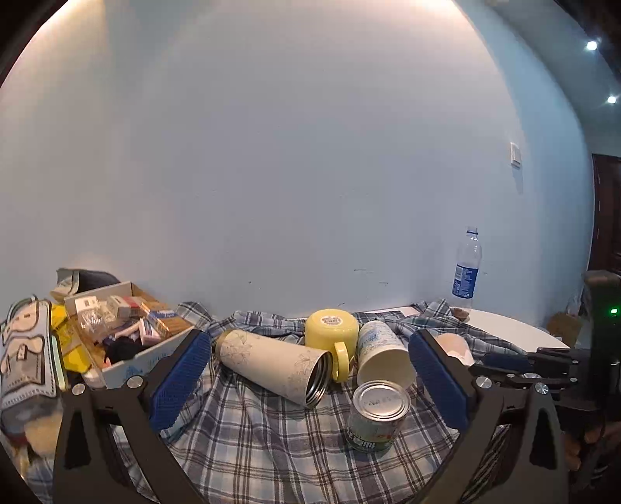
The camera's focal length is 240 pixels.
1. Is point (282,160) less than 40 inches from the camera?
Yes.
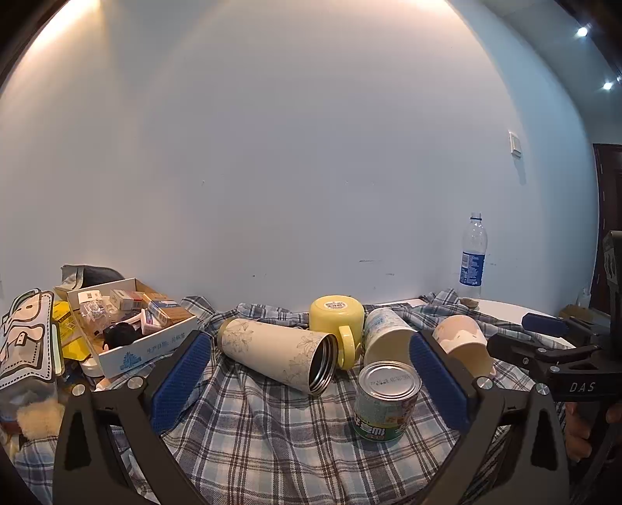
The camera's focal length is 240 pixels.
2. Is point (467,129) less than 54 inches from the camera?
Yes.
